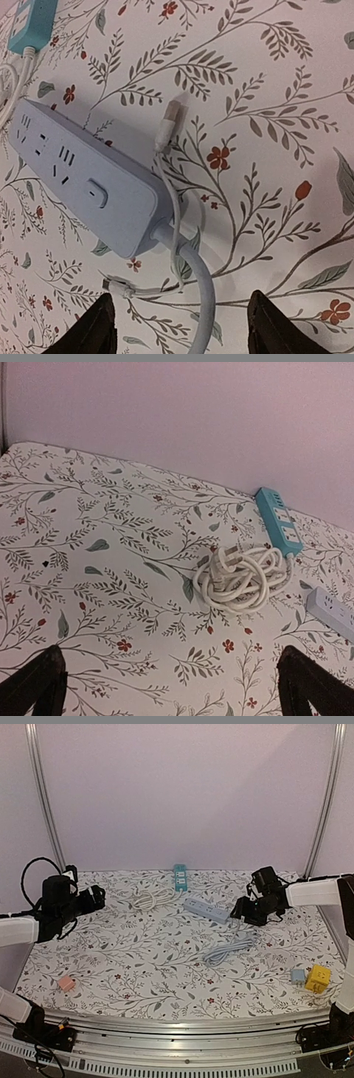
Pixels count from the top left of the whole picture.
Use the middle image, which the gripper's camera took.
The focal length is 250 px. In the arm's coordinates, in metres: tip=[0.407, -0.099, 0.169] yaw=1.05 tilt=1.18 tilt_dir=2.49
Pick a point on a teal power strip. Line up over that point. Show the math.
Teal power strip: at (279, 518)
Going straight down, the gripper lands at: (117, 695)
Error right in the picture ≈ 0.258 m
Error up in the picture ≈ 0.301 m
Picture right, in the arm's axes = (cos(yaw), sin(yaw)) = (cos(1.05), sin(1.05)) = (0.498, 0.867)
Picture up, in the arm's axes = (-sin(yaw), cos(yaw)) = (-0.867, 0.498)
Move = error right × picture right + error up × picture up = 0.258 × (0.498, 0.867) + 0.301 × (-0.867, 0.498) = (-0.132, 0.374) m
Goal = tip + move = (0.407, -0.099) + (-0.132, 0.374) = (0.275, 0.275) m
Distance to move = √((-0.132)² + 0.374²) = 0.397 m
Lined up already (within 0.02 m)? 0.397 ≥ 0.02, so no
